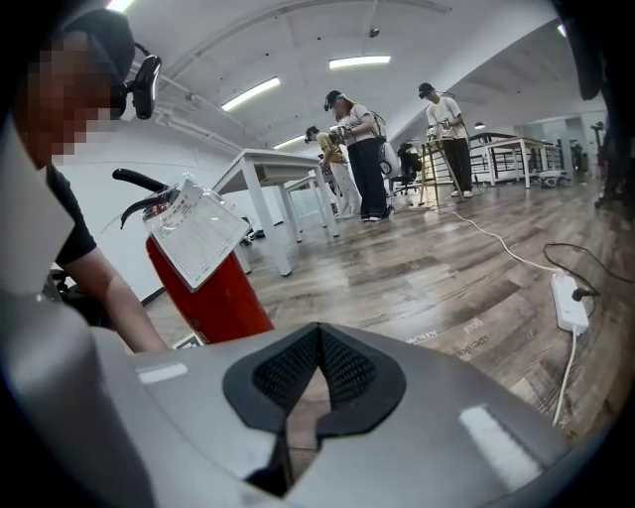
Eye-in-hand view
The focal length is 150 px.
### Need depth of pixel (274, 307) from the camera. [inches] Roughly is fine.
25 in

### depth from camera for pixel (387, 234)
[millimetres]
1065 mm

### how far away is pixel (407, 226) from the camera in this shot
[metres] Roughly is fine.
1.10 m

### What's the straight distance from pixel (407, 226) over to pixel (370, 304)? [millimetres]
890 mm

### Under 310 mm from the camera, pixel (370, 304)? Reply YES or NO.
NO

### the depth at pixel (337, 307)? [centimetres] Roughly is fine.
52 cm

